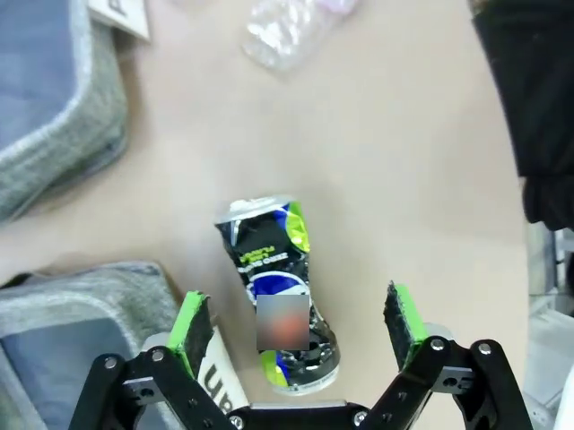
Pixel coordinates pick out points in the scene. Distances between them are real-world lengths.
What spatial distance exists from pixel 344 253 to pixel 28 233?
260 mm

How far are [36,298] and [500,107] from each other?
389 mm

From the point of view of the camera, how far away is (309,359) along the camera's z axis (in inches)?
7.78

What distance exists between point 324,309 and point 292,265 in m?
0.072

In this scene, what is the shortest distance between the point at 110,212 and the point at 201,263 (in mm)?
79

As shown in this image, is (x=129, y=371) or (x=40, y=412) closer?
(x=129, y=371)

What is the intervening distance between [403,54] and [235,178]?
174 mm

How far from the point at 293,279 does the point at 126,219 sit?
131 mm

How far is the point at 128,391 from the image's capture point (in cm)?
9.0

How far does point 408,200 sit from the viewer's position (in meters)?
0.249

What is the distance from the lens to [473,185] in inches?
10.07

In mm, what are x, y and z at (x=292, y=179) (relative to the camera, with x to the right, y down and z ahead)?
(4, -30, 236)

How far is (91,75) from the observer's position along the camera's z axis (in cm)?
12.8

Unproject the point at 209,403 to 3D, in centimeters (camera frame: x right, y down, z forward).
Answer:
(-2.2, 5.0, 7.9)

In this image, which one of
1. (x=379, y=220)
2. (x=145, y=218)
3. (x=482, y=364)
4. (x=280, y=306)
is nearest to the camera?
(x=482, y=364)

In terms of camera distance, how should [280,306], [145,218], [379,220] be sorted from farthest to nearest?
[379,220] → [145,218] → [280,306]

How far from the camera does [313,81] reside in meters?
0.232

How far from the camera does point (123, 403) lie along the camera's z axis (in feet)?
0.282

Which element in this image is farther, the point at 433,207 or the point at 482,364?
the point at 433,207

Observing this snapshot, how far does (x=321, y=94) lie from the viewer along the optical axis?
0.234 metres

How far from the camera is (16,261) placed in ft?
0.687

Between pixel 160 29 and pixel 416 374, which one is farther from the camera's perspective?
pixel 160 29

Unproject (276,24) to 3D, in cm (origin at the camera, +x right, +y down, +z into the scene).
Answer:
(-0.9, -15.4, 22.5)
